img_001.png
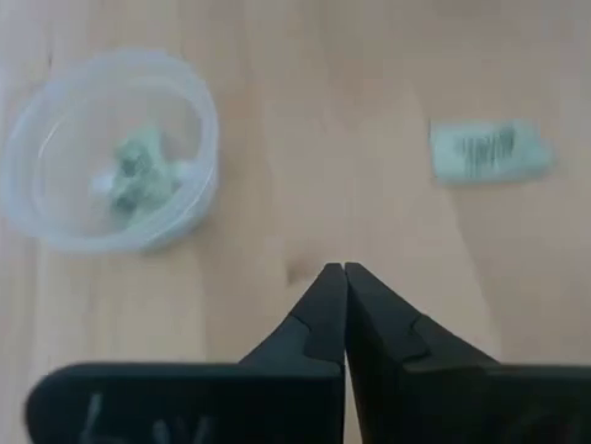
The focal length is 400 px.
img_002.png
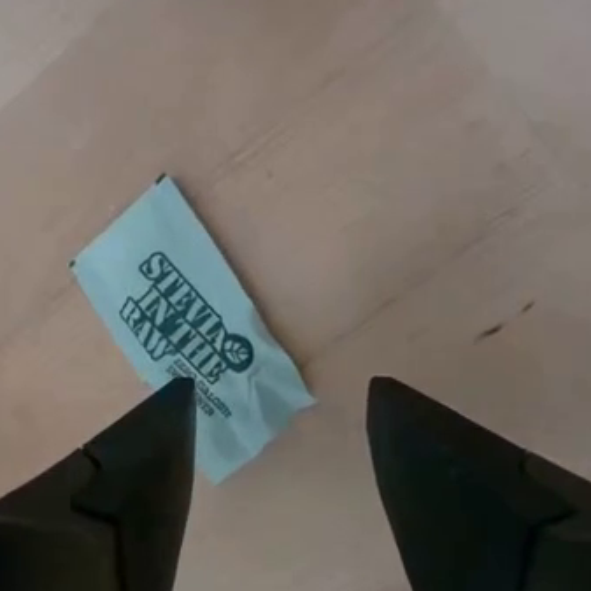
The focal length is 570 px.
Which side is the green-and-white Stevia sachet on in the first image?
Right.
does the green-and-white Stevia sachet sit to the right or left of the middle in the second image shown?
Left.
